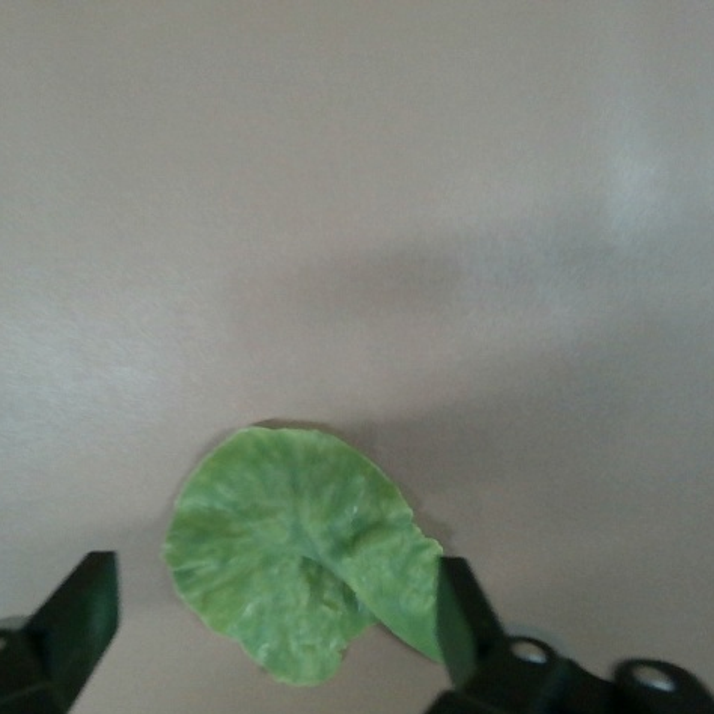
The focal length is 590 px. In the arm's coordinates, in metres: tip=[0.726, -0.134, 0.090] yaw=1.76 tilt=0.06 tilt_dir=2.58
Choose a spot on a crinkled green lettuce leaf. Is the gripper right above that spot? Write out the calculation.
Crinkled green lettuce leaf: at (295, 546)
Spot straight below the gripper: (283, 506)
Offset right in the image ≈ 0.006 m
Offset up in the image ≈ -0.018 m
Image right, in the arm's axes = (cos(yaw), sin(yaw)) = (cos(1.76), sin(1.76)) = (-0.188, 0.982)
Image up, in the arm's axes = (-sin(yaw), cos(yaw)) = (-0.982, -0.188)
Move = offset right × image right + offset up × image up = 0.006 × (-0.188, 0.982) + (-0.018) × (-0.982, -0.188) = (0.017, 0.009) m
Goal = tip + move = (0.726, -0.134) + (0.017, 0.009) = (0.743, -0.125) m
Distance to move = √(0.017² + 0.009²) = 0.019 m
Lined up (within 0.02 m)? 0.019 < 0.02, so yes
